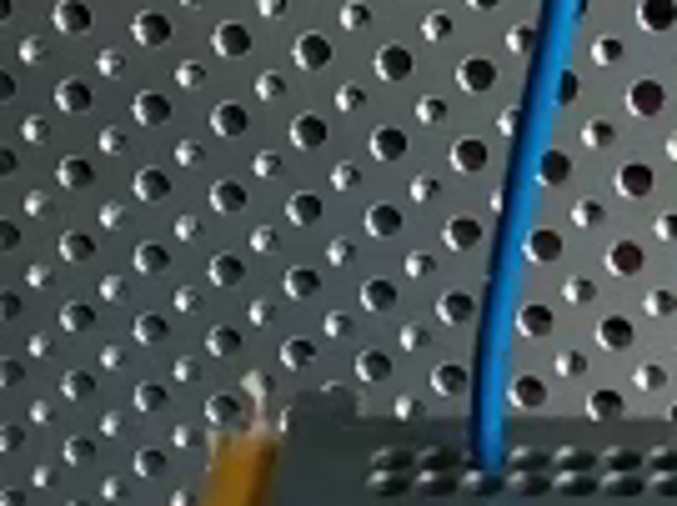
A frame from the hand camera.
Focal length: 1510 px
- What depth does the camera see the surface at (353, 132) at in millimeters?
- Roughly 366 millimetres.
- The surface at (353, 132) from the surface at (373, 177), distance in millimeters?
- My estimate is 12 millimetres.
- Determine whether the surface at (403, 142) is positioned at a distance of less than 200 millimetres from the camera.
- no
